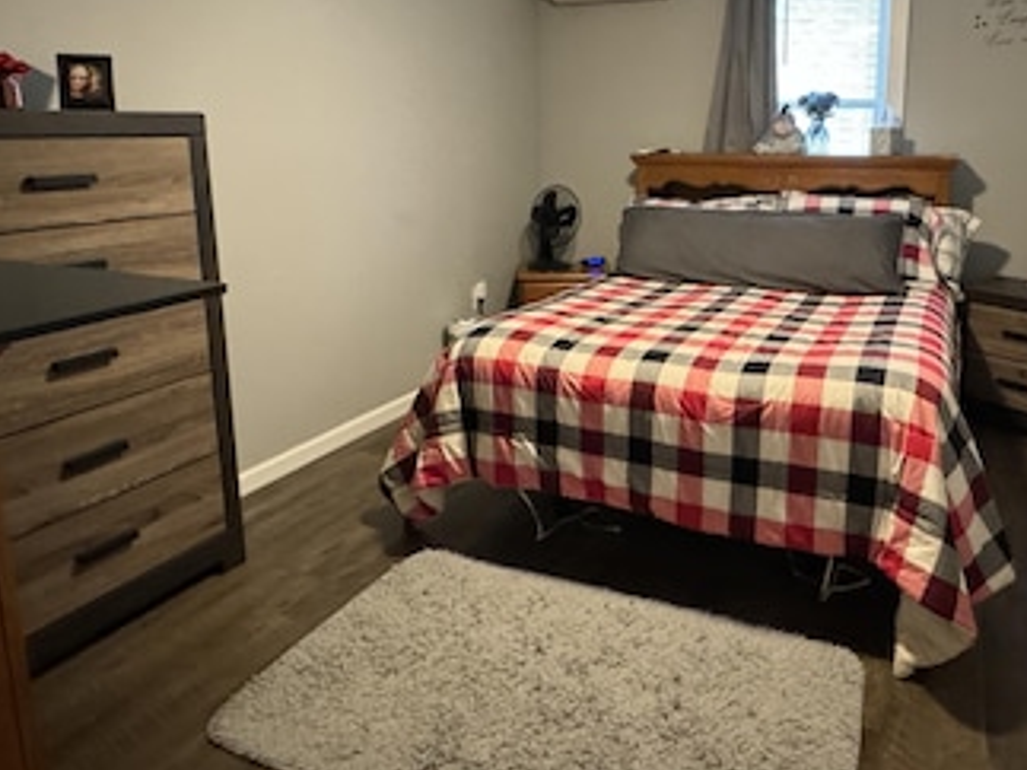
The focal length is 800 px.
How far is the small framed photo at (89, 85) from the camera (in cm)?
219.3
